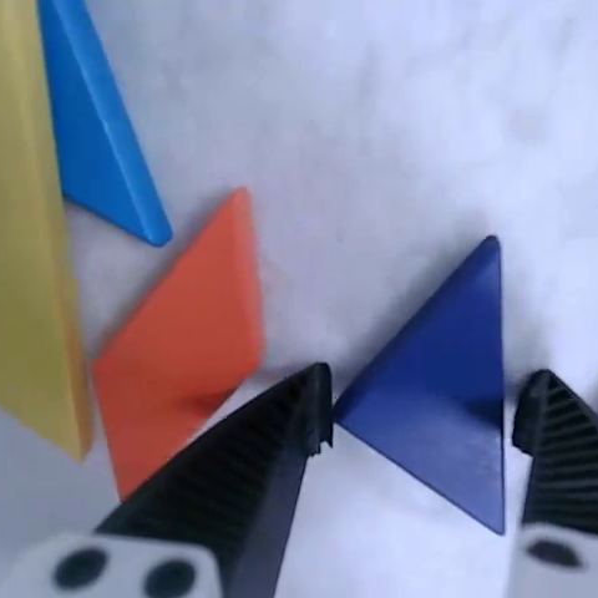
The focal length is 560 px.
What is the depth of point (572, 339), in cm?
11.2
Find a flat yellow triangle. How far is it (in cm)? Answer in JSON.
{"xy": [4, 223], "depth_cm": 9.3}
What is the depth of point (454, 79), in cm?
9.6
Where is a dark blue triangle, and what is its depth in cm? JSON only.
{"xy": [439, 374], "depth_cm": 10.8}
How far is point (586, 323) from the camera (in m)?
0.11
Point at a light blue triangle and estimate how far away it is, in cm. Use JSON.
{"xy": [92, 125], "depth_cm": 9.3}
